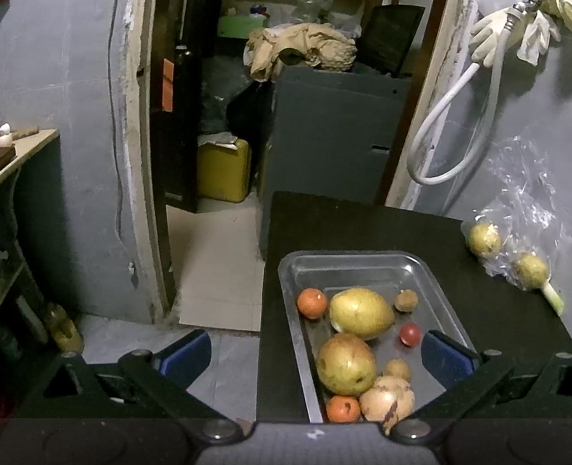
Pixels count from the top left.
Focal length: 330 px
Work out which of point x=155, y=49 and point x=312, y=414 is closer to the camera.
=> Point x=312, y=414.
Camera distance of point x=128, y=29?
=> It's 58.2 centimetres away.
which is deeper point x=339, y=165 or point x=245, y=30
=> It's point x=245, y=30.
